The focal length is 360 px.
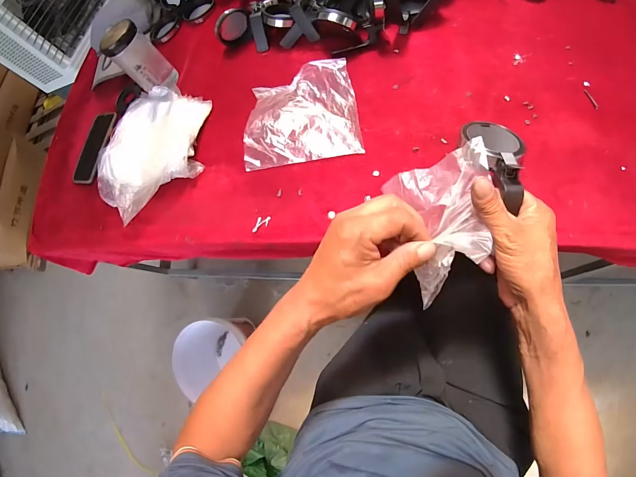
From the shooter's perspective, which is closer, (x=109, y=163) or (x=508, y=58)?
(x=508, y=58)

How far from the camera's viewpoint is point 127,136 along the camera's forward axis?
1.763 feet

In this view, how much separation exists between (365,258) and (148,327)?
1.48 metres

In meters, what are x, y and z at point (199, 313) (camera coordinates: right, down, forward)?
(-0.475, 0.285, 1.344)

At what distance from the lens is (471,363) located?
44.1 cm

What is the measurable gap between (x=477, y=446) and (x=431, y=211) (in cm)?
30.5

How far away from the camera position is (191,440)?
0.33m

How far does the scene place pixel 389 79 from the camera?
0.47 meters

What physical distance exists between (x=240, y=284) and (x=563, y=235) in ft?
3.63

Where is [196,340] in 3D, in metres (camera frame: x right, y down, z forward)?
(-0.363, 0.287, 0.976)

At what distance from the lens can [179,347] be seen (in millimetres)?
992

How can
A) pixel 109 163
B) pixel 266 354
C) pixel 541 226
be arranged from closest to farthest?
pixel 541 226 → pixel 266 354 → pixel 109 163

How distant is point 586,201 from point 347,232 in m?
0.34

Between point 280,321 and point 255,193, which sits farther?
point 255,193

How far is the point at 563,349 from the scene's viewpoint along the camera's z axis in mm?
257

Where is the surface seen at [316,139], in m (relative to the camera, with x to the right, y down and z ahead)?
(-0.004, -0.131, 0.465)

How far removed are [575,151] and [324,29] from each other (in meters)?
0.41

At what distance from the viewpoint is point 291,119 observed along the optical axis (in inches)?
18.83

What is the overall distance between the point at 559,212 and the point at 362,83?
324 millimetres

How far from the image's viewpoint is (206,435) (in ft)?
1.07

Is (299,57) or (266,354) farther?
(299,57)

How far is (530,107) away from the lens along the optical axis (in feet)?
1.36

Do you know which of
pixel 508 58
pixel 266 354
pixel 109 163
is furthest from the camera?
pixel 109 163
